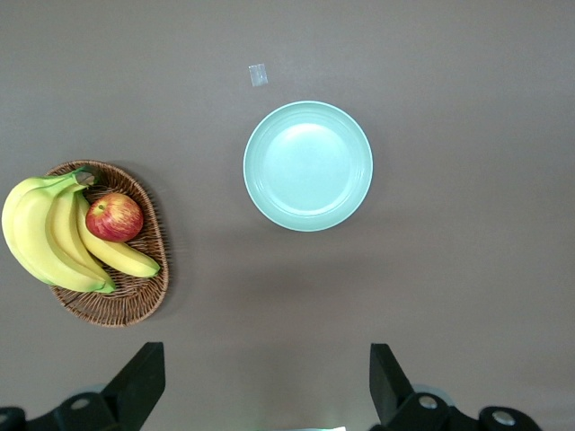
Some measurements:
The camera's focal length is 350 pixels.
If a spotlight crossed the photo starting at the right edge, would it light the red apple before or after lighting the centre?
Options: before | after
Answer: after
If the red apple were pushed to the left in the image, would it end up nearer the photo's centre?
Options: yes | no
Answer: no
